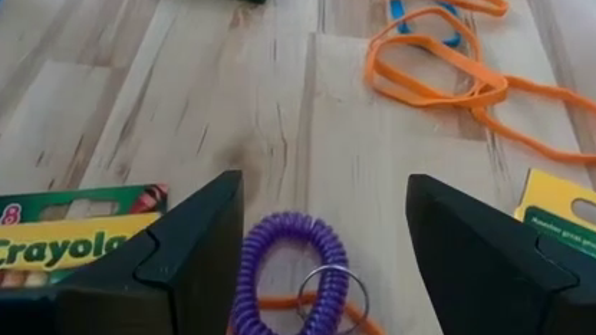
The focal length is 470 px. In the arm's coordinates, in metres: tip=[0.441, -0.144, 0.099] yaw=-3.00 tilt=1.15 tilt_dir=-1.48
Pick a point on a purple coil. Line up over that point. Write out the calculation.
Purple coil: at (285, 288)
Going straight down, the gripper lands at: (291, 325)
Gap right in the picture: about -0.002 m
Gap up in the picture: about 0.014 m
Picture right, in the arm's axes = (cos(yaw), sin(yaw)) = (cos(-3.00), sin(-3.00)) = (-0.990, -0.141)
Picture up, in the arm's axes = (-sin(yaw), cos(yaw)) = (0.141, -0.990)
Move = gap right * picture right + gap up * picture up = -0.002 * (-0.990, -0.141) + 0.014 * (0.141, -0.990) = (0.004, -0.014) m
Goal = tip + move = (0.441, -0.144) + (0.004, -0.014) = (0.445, -0.158) m
Distance to move = sqrt(0.004^2 + (-0.014)^2) = 0.015 m
Already lined up (within 0.02 m)? 0.015 < 0.02, so yes
